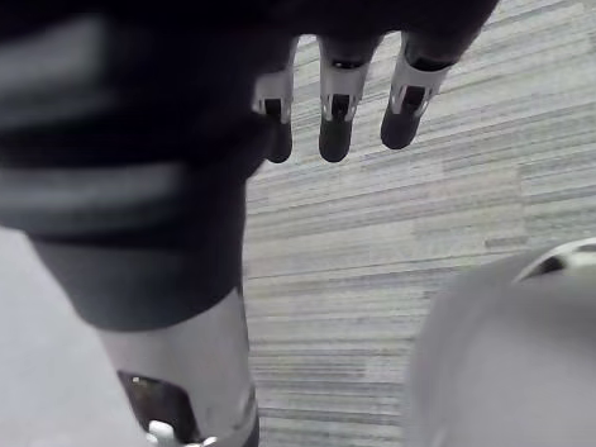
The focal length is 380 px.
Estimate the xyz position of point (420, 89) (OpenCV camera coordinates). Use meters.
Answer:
(0.043, -0.048, 0.143)

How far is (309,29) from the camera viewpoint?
56mm

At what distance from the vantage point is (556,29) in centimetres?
67.2

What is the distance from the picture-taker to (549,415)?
14.8 cm

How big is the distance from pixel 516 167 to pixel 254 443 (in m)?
0.666

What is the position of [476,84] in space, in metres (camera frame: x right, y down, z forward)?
(0.310, -0.241, 0.704)

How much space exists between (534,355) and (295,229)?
0.629 meters

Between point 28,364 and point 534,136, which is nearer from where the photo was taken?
point 28,364

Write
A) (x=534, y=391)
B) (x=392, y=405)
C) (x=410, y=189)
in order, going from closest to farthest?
(x=534, y=391), (x=392, y=405), (x=410, y=189)

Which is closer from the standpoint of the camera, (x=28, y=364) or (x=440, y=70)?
(x=440, y=70)

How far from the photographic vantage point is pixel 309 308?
725 millimetres

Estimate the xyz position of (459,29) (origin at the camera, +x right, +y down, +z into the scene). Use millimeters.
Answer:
(31, -38, 79)

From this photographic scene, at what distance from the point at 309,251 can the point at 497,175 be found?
1.141 ft

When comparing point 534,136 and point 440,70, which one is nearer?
point 440,70

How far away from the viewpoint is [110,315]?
5.3 cm

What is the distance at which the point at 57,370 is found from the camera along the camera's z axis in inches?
17.72

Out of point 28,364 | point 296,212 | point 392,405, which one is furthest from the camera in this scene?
point 296,212

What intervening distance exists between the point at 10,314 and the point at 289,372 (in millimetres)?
463

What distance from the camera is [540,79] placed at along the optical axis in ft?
2.163

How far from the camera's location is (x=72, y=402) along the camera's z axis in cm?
45.8

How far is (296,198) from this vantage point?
0.807 metres

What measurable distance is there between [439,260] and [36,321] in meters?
0.592

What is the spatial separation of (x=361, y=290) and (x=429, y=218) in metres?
0.172
